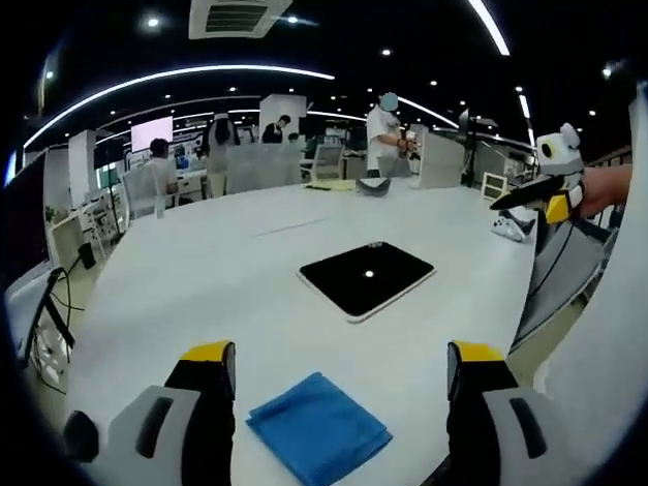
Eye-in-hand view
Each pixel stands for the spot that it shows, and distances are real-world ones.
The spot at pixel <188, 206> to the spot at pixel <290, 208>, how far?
About 54.6 cm
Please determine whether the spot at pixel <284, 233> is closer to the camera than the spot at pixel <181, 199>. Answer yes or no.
Yes
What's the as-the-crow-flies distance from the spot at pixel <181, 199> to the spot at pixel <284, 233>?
About 207.8 cm
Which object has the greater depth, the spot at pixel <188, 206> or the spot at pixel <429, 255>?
The spot at pixel <188, 206>
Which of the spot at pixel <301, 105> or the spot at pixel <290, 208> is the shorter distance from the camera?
The spot at pixel <290, 208>
